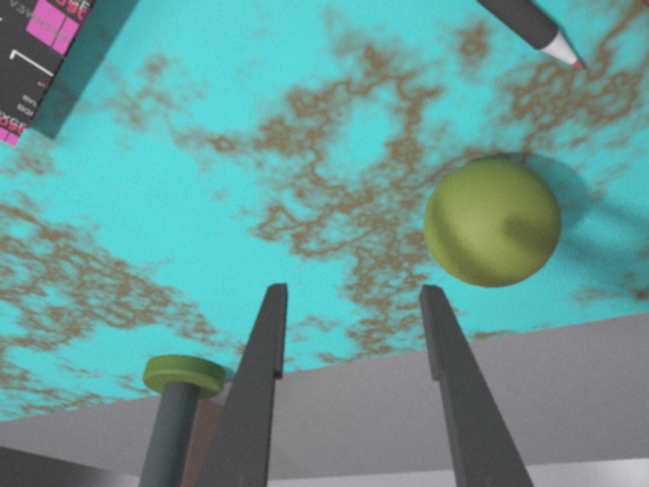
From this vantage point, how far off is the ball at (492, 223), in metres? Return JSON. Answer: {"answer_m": 0.187}
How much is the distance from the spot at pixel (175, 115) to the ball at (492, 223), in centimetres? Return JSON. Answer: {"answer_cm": 16.2}
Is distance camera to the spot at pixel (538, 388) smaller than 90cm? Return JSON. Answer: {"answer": false}
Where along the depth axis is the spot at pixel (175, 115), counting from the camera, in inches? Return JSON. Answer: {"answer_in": 8.3}
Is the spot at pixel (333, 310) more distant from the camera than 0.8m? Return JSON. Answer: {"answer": false}
